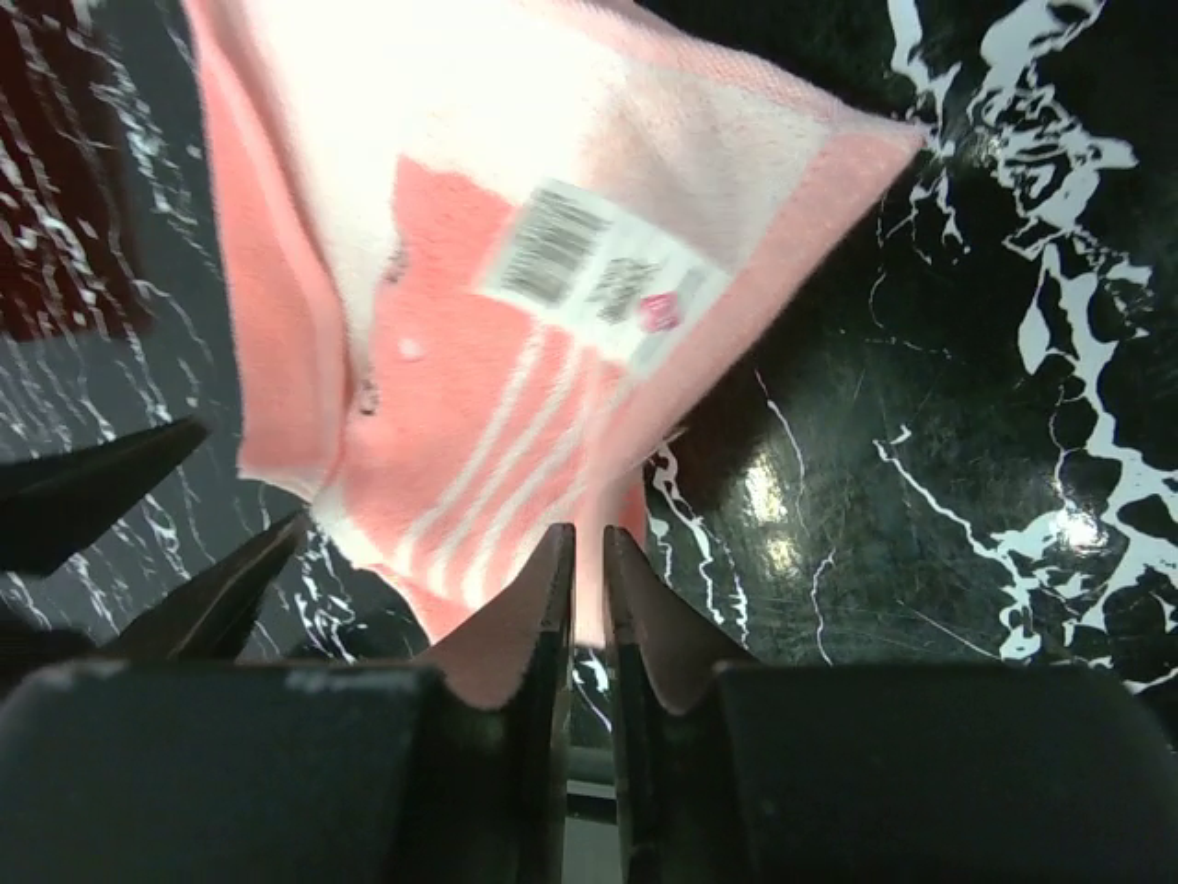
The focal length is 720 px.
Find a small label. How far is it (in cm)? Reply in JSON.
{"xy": [582, 262], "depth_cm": 20.7}
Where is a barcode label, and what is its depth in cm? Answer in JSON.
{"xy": [558, 234], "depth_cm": 20.6}
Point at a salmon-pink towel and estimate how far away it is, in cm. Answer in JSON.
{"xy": [518, 220], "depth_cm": 21.1}
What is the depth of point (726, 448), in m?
0.23
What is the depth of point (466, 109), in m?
0.21
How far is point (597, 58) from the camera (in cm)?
18.4
